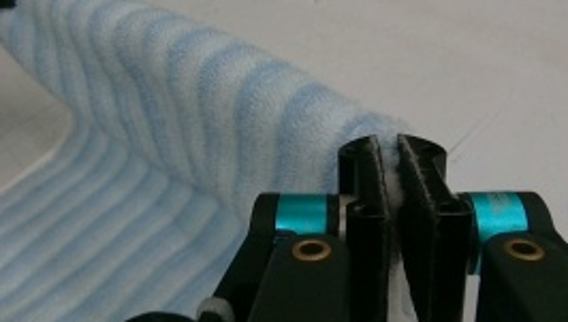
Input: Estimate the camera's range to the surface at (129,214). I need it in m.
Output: Looks like 0.258 m.
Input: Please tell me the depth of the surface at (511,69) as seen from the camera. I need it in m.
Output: I'd estimate 0.263 m.
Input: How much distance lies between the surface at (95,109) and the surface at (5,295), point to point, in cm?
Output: I get 10.1 cm.
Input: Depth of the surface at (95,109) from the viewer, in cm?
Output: Around 23.5 cm.
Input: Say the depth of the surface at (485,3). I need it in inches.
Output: Estimated at 12.5 in.
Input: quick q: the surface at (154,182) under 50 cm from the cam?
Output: Yes
